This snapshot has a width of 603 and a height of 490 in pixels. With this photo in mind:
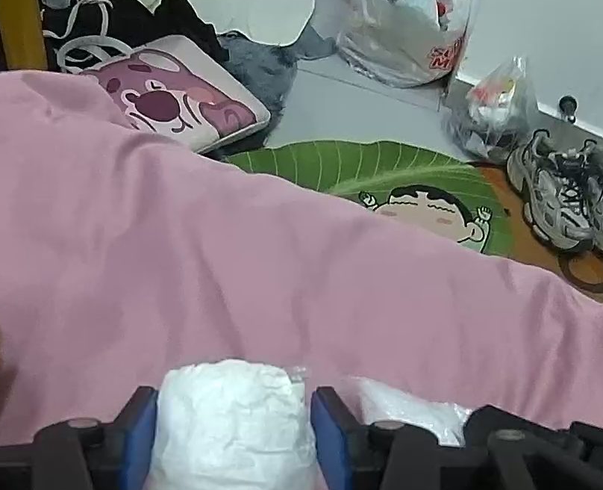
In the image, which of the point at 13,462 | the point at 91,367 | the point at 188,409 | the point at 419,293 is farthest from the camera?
the point at 419,293

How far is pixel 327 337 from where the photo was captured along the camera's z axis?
0.752 feet

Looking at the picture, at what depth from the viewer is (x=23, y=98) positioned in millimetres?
295

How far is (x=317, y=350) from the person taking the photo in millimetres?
224

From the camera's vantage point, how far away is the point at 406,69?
114.3 cm

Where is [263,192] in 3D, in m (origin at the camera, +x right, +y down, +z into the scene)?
(-0.019, -0.026, 0.274)

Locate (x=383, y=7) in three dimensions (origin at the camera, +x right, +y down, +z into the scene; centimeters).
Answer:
(17.5, -47.8, 104.2)

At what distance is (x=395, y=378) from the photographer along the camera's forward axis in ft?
0.73

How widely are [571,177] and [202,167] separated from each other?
0.84m

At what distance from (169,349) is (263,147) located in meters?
0.80

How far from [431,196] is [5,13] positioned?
786 millimetres

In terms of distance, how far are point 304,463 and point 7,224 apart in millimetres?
185

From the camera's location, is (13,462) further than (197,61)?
No

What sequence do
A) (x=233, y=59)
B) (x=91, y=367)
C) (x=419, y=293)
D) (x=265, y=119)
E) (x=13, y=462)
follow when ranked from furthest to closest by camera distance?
(x=233, y=59)
(x=265, y=119)
(x=419, y=293)
(x=91, y=367)
(x=13, y=462)

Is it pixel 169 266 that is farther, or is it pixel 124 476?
pixel 169 266

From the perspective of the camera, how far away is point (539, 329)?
0.24 meters

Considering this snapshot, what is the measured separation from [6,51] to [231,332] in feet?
2.71

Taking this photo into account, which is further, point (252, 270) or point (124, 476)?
point (252, 270)

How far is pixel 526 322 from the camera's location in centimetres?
24.6

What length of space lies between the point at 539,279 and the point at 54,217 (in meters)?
0.24

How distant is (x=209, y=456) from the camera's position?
0.423ft

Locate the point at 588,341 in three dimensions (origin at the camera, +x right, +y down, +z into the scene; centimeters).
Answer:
(14.1, 4.5, 24.1)

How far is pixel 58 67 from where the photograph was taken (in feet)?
3.07
